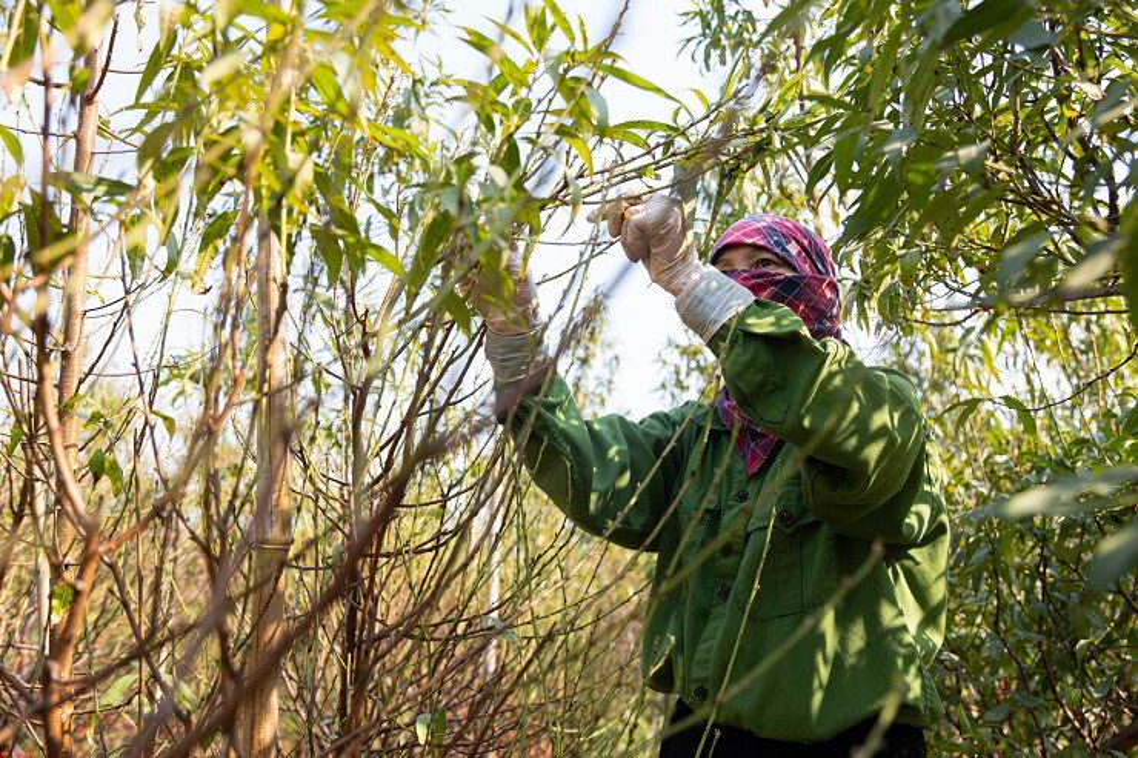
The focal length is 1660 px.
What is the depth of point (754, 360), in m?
2.606
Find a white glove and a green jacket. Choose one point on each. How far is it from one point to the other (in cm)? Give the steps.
White glove: at (657, 240), depth ≈ 266.6 cm
Green jacket: at (769, 540), depth ≈ 261.3 cm
Offset in the image plane ≈ 50.8 cm
Depth offset = 266.6 - 261.3 = 5.3 cm
Total distance = sqrt(offset in the image plane^2 + depth offset^2) = sqrt(50.8^2 + 5.3^2) = 51.1 cm
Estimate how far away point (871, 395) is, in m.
2.611
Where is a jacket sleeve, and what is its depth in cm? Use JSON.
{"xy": [835, 422], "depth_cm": 256.9}
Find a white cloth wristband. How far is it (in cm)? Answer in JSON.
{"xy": [711, 302], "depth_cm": 268.3}
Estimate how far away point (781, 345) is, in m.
2.628
